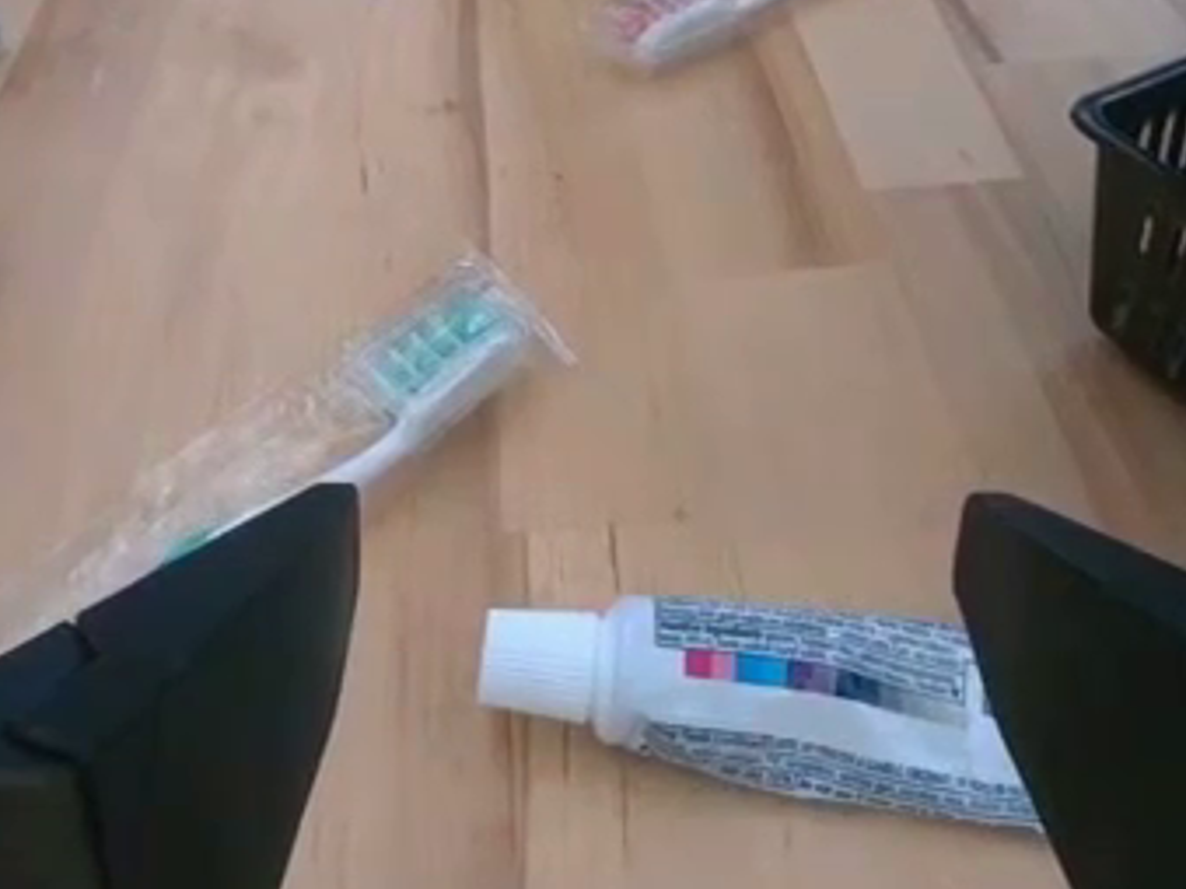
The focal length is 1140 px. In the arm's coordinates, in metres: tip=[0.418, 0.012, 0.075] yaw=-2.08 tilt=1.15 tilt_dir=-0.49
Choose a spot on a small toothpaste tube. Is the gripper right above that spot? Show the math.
Small toothpaste tube: pixel (764, 701)
Spot straight below the gripper: (667, 875)
Offset right in the picture ≈ 0.015 m
Offset up in the picture ≈ 0.019 m
Picture right, in the arm's axes = (cos(yaw), sin(yaw)) = (cos(-2.08), sin(-2.08)) = (-0.487, -0.873)
Picture up, in the arm's axes = (-sin(yaw), cos(yaw)) = (0.873, -0.487)
Move = offset right * picture right + offset up * picture up = 0.015 * (-0.487, -0.873) + 0.019 * (0.873, -0.487) = (0.009, -0.022) m
Target = tip + move = (0.418, 0.012) + (0.009, -0.022) = (0.427, -0.010) m
Distance to move = sqrt(0.009^2 + (-0.022)^2) = 0.024 m
Lined up (within 0.02 m)? 0.024 >= 0.02, so no
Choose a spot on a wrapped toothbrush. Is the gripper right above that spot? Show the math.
Wrapped toothbrush: pixel (341, 414)
Spot straight below the gripper: (667, 875)
Offset right in the picture ≈ -0.062 m
Offset up in the picture ≈ 0.086 m
Picture right, in the arm's axes = (cos(yaw), sin(yaw)) = (cos(-2.08), sin(-2.08)) = (-0.487, -0.873)
Picture up, in the arm's axes = (-sin(yaw), cos(yaw)) = (0.873, -0.487)
Move = offset right * picture right + offset up * picture up = -0.062 * (-0.487, -0.873) + 0.086 * (0.873, -0.487) = (0.105, 0.012) m
Target = tip + move = (0.418, 0.012) + (0.105, 0.012) = (0.523, 0.024) m
Distance to move = sqrt(0.105^2 + 0.012^2) = 0.106 m
Lined up (within 0.02 m)? 0.106 >= 0.02, so no
